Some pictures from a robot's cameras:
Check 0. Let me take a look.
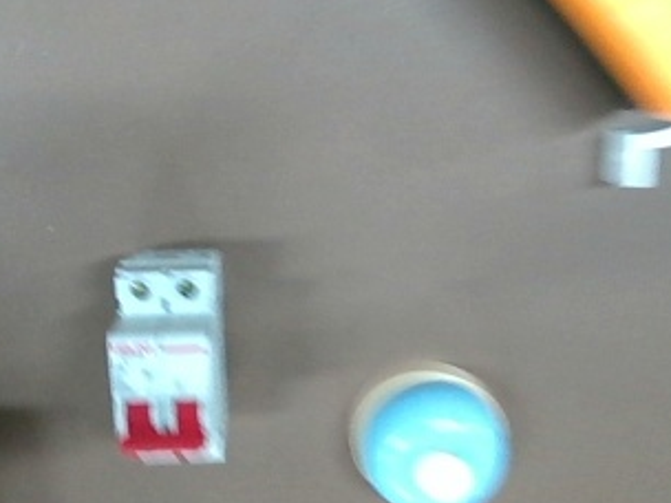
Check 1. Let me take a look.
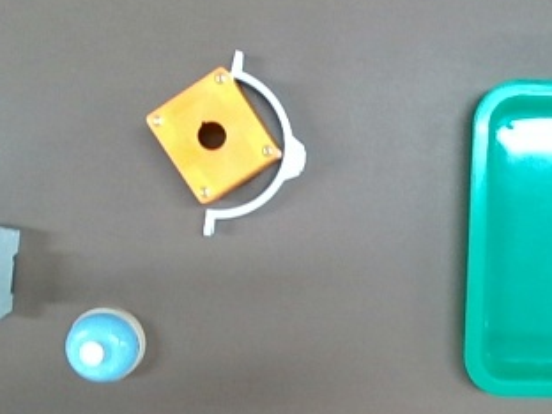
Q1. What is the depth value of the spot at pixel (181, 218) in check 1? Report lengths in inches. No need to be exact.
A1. About 24 inches.

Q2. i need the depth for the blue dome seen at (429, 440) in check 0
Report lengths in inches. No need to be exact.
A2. 13 inches from the camera.

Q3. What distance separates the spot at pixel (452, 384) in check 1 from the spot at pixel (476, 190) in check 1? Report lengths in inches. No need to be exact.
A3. Estimated: 7 inches.

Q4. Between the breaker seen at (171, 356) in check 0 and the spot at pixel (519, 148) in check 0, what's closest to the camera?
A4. The breaker seen at (171, 356) in check 0, it seems.

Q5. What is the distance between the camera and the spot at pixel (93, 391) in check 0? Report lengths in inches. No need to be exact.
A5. Somewhere near 14 inches.

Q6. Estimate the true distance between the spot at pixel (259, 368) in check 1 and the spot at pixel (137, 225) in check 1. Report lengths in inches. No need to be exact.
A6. About 6 inches apart.

